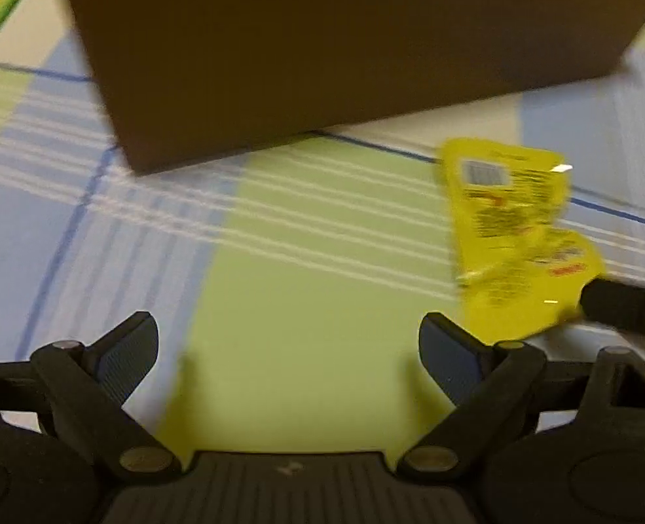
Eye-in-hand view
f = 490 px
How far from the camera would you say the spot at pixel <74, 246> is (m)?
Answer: 0.212m.
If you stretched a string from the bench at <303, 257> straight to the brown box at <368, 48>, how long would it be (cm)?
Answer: 9.9cm.
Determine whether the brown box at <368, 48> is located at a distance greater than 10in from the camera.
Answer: No.
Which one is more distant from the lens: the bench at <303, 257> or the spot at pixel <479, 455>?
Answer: The bench at <303, 257>.
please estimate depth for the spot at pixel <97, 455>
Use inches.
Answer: 2.5in.
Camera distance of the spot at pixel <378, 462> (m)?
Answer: 0.065m.
